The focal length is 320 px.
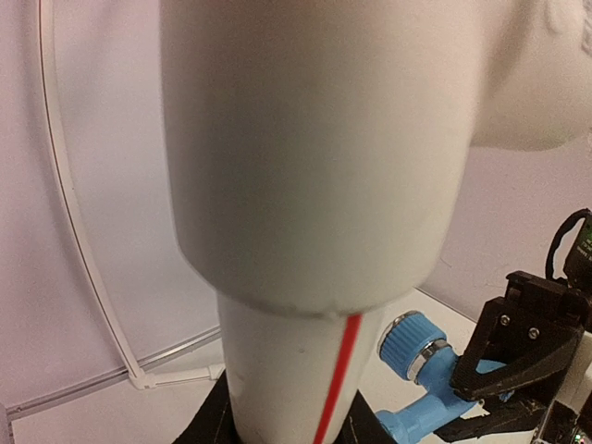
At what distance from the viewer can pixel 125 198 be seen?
501 millimetres

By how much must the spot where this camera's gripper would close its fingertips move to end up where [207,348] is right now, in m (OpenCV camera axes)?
(-0.191, 0.258, 0.589)

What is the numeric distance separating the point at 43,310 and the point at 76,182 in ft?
0.843

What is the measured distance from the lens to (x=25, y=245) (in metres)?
0.398

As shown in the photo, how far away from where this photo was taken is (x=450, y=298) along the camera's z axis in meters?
0.829

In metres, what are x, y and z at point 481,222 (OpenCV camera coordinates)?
(0.501, 0.015, 0.715)

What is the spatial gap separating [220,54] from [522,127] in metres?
0.056

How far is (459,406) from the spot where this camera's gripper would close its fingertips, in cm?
9.8

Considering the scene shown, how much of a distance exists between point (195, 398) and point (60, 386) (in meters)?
0.324

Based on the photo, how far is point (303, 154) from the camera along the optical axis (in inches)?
1.48

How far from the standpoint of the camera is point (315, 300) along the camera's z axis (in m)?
0.044

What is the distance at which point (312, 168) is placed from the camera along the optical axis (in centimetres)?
3.8

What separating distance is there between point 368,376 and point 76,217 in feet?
2.089

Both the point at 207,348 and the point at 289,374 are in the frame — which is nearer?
the point at 289,374

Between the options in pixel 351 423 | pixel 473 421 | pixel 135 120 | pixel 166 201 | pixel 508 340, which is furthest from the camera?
pixel 166 201

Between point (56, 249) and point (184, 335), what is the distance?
0.377m

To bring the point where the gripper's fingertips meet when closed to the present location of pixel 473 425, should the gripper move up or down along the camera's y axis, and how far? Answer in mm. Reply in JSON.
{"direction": "down", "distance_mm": 56}

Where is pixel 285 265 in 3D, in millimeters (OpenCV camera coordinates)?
(0, 7, 43)

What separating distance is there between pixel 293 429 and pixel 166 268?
60.8cm

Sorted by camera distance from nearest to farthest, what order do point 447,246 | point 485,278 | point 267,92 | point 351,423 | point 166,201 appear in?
1. point 267,92
2. point 351,423
3. point 166,201
4. point 485,278
5. point 447,246

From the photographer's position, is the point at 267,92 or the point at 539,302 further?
the point at 539,302

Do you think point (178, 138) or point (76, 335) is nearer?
point (178, 138)

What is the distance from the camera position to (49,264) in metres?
0.437

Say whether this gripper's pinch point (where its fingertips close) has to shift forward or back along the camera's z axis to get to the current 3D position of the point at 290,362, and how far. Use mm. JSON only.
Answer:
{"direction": "back", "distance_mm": 45}

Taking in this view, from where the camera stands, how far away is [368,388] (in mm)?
591

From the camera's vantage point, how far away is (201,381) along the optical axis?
1.941ft

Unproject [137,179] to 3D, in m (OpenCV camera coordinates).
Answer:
(-0.264, -0.064, 0.505)
